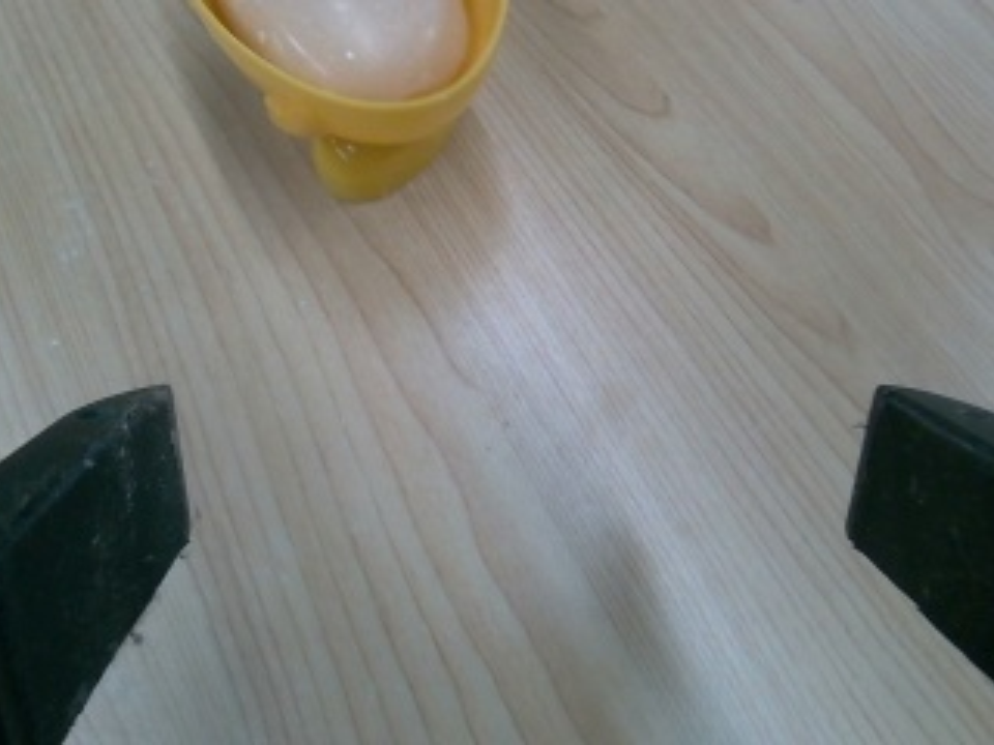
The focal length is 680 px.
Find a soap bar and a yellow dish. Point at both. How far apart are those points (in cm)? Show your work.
Soap bar: pixel (377, 51), depth: about 15.6 cm
Yellow dish: pixel (377, 138), depth: about 15.5 cm
Gap in the image plane: about 2.1 cm
Depth gap = 15.6 - 15.5 = 0.1 cm
Straight-line distance = sqrt(gap in the image plane^2 + depth gap^2) = sqrt(2.1^2 + 0.1^2) = 2.1 cm
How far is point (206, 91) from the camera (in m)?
0.212
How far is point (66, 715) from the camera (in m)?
0.067
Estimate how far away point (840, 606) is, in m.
0.157
